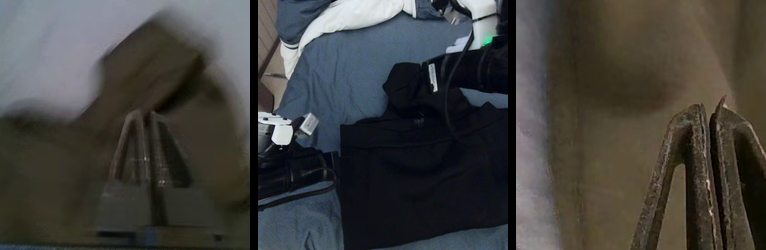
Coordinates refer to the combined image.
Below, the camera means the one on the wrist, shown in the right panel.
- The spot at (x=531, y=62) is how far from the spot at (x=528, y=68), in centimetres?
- Roughly 0.2 cm in a straight line.
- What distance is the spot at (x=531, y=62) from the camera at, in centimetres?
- I'd estimate 15.2 cm.
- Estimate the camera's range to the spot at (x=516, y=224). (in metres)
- 0.158 m or so.
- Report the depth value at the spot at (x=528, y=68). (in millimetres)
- Approximately 152 mm.
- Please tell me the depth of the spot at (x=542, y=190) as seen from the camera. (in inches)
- Roughly 6.4 in from the viewpoint.
